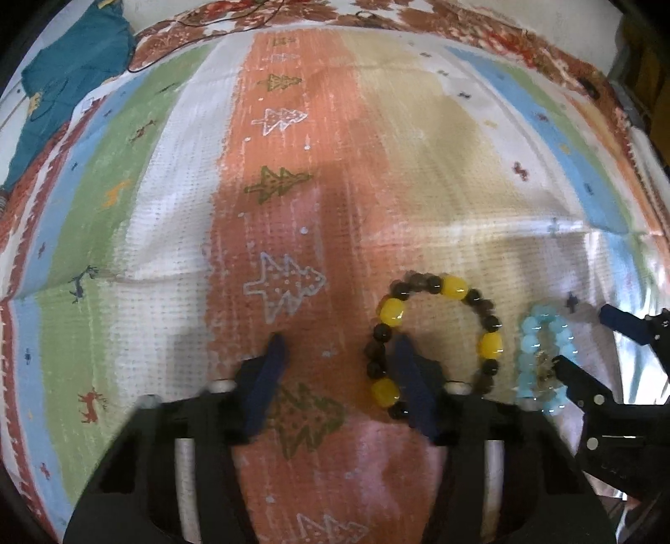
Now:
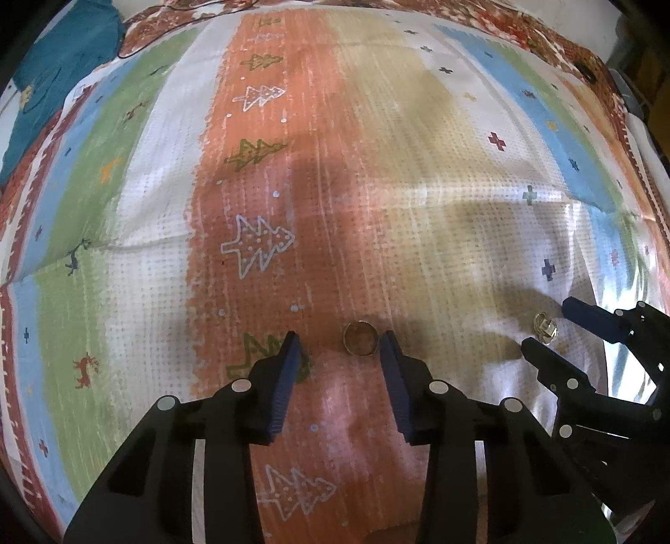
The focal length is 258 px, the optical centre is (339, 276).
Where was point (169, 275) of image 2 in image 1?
[186, 315]
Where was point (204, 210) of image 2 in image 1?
[224, 245]
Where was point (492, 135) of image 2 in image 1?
[516, 165]
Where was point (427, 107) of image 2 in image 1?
[452, 136]
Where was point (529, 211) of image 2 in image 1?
[553, 244]
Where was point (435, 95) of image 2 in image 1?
[458, 123]
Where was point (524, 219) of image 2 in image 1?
[549, 253]
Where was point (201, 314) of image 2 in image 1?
[224, 360]
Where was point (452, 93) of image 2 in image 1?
[474, 120]
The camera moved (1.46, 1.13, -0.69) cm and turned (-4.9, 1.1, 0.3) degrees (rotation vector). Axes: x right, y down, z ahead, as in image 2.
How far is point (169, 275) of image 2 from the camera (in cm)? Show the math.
Same point in image 1: (186, 315)
Lens distortion: too large to triangulate
Depth ≈ 12.2 cm
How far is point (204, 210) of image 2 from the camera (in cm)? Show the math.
Same point in image 1: (224, 245)
Lens distortion: too large to triangulate
Depth ≈ 13.4 cm
